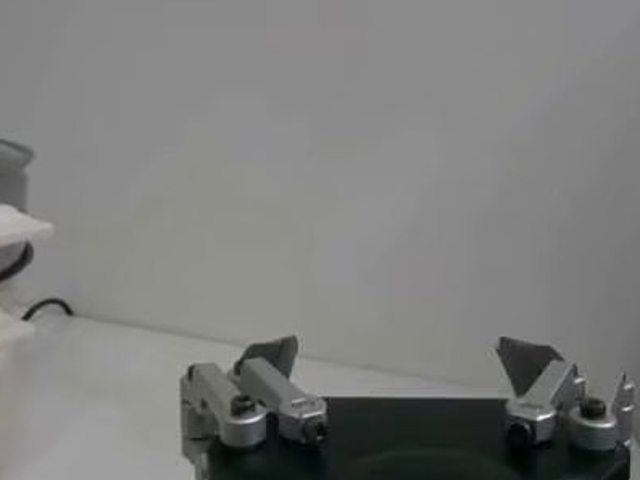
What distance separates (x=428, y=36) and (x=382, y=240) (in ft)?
0.714

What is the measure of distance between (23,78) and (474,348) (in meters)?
0.601

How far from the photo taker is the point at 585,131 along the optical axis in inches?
19.71

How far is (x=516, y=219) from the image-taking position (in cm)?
53.3

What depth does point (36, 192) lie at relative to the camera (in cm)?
66.0

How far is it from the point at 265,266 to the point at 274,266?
11mm

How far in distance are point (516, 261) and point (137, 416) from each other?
39.1 cm

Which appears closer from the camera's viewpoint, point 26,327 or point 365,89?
point 26,327

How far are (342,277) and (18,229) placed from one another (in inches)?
13.69

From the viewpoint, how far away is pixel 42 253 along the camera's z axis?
2.200 ft

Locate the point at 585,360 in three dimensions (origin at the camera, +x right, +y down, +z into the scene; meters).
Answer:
(0.286, 0.129, 0.544)

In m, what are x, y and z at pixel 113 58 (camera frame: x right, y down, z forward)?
(-0.230, -0.205, 0.613)

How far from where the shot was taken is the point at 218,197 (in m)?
0.608

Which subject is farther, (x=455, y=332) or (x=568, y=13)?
(x=455, y=332)

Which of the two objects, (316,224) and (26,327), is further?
(316,224)

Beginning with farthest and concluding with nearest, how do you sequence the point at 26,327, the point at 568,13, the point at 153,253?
the point at 153,253 → the point at 568,13 → the point at 26,327

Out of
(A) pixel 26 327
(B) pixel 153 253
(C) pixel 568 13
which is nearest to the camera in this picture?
(A) pixel 26 327

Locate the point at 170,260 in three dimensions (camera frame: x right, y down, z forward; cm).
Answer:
(-17.1, 2.3, 63.3)

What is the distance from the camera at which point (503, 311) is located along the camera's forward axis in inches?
21.78

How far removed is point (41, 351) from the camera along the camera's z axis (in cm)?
57.6

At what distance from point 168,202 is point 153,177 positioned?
0.106 ft

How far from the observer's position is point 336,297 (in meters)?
0.594

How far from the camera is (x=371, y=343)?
594 mm
